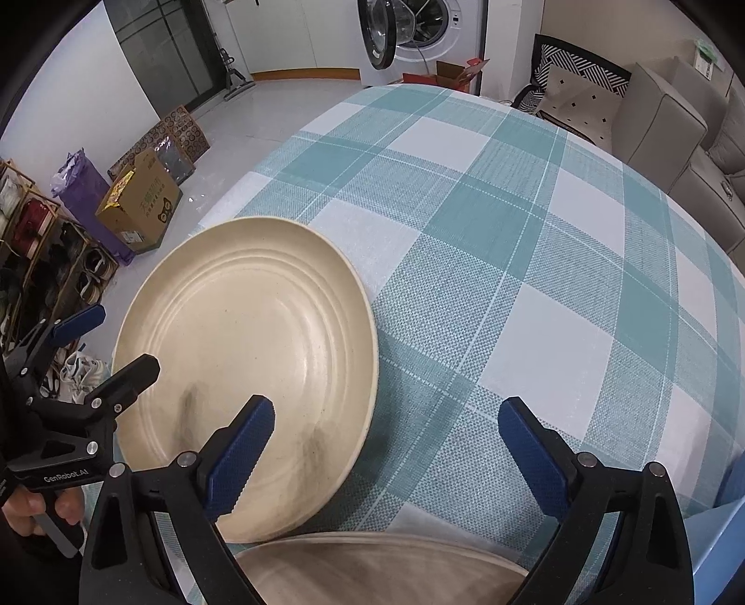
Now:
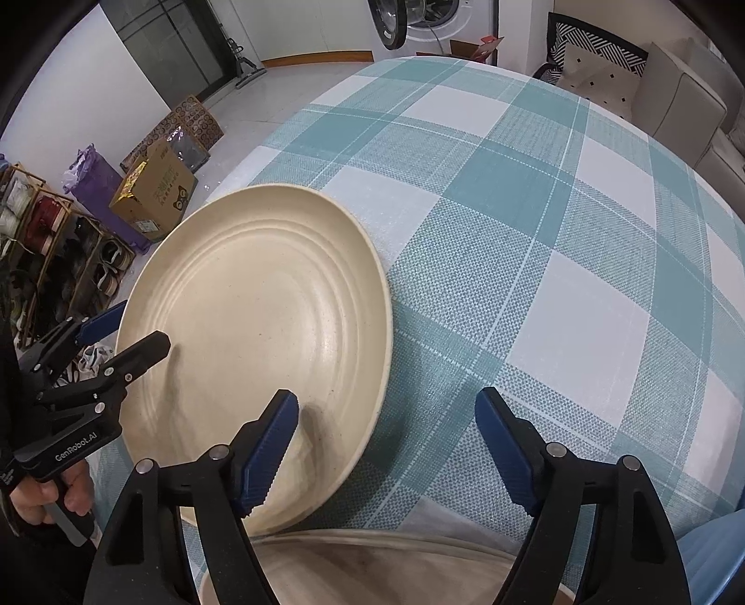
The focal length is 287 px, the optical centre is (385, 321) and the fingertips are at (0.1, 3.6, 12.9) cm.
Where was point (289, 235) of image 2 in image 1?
[280, 265]
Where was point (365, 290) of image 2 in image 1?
[352, 319]
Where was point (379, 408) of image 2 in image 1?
[368, 425]
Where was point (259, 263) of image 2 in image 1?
[253, 290]
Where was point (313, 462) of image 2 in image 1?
[309, 474]
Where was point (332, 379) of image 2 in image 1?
[323, 399]
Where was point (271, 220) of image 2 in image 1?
[261, 250]
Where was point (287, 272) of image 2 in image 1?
[277, 300]
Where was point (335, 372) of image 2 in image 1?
[326, 393]
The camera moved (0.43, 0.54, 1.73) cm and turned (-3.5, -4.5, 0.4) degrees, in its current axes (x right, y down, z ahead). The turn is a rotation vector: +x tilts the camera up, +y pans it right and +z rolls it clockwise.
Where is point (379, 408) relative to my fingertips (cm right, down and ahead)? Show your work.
Same point in image 1: (368, 425)
Lens distortion: small
Without the rotation = (368, 425) rotated by (3.5, 4.5, -0.4) degrees = (391, 405)
Shift in x = 391 - 379 = 12 px
Pixels from centre = 391 - 385 = 6 px
Depth = (focal length × move right - pixels from centre × move ahead) / shift = (287 × 0.43 - 6 × 1.73) / 12 = (123.41 - 10.38) / 12 = 113.03 / 12 = 9.4 cm
Right of the camera = (x - centre x) × depth / focal length = (379 - 385) × 9.4 / 287 = -0.2 cm
Down from the camera = (y - centre y) × depth / focal length = (408 - 321) × 9.4 / 287 = 2.8 cm
From the fingertips = (right, down, depth) - fingertips = (-0.2, 2.8, 9.4) - (0.1, 3.6, 12.9) = (-0.3, -0.8, -3.5) cm
Between the fingers? maybe
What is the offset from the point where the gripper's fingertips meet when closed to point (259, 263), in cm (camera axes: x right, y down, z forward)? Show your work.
Same point in image 1: (253, 290)
Lens distortion: small
Without the rotation = (253, 290) rotated by (3.5, 4.5, -0.4) degrees = (278, 274)
Shift in x = 278 - 259 = 19 px
Pixels from centre = 278 - 385 = -107 px
Depth = (focal length × move right - pixels from centre × move ahead) / shift = (287 × 0.43 - (-107) × 1.73) / 19 = (123.41 - (-185.11)) / 19 = 308.52 / 19 = 16.2 cm
Right of the camera ≈ -7.8 cm
Down from the camera ≈ -3.6 cm
From the fingertips = (right, down, depth) - fingertips = (-7.8, -3.6, 16.2) - (0.1, 3.6, 12.9) = (-7.9, -7.2, 3.3) cm
Between the fingers? no
